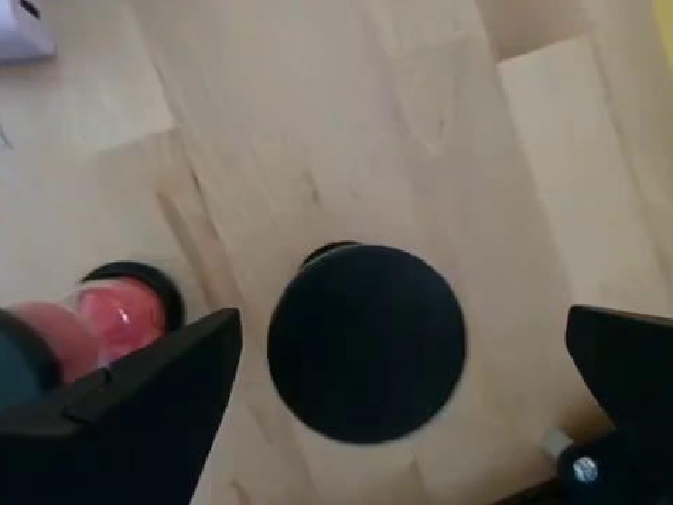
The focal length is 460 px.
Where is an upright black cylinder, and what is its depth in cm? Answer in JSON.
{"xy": [368, 344], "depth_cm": 9.9}
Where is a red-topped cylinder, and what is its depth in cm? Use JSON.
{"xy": [115, 316], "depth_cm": 15.6}
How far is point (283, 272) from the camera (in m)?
0.202
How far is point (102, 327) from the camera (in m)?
0.144
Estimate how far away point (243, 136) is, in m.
0.198
